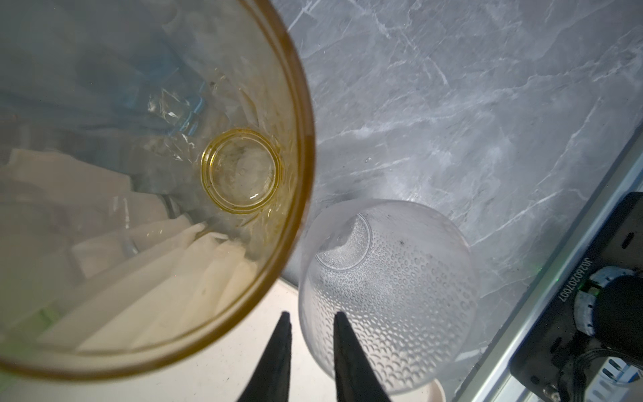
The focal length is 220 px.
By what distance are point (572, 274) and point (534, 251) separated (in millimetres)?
41

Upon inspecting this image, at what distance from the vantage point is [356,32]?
179mm

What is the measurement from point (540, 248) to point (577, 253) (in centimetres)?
3.5

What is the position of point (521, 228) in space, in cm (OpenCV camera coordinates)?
(18.8, 2.7, 20.3)

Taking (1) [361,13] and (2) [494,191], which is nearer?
(1) [361,13]

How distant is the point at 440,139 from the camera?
191mm

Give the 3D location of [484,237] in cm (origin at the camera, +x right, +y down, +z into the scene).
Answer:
(15.2, 3.4, 20.1)

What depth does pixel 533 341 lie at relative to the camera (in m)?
0.208

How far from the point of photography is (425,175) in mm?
192

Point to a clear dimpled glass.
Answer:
[386,295]

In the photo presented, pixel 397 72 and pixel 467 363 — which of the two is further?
pixel 467 363

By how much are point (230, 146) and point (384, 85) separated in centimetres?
13.2

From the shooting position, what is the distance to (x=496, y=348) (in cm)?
21.0

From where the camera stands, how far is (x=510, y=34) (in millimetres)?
190

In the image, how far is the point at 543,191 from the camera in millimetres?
203

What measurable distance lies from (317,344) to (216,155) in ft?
0.457

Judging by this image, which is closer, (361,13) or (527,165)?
(361,13)

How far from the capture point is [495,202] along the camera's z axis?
0.654 feet

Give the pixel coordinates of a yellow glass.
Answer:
[243,174]
